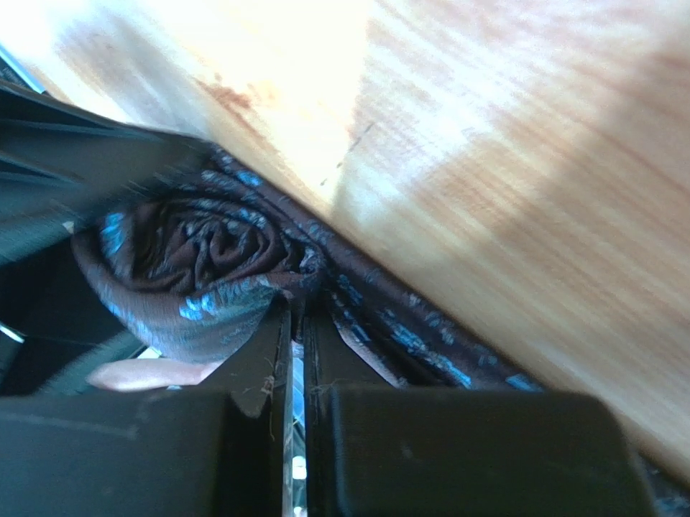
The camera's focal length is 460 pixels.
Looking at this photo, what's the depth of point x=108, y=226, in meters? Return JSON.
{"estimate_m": 0.140}
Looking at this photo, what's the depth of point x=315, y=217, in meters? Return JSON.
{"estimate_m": 0.122}
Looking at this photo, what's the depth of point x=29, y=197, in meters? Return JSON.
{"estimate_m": 0.119}
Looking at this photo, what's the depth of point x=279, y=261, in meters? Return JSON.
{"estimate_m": 0.128}
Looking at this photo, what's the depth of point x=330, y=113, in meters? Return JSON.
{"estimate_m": 0.084}
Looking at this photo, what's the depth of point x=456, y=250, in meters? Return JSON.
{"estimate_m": 0.085}
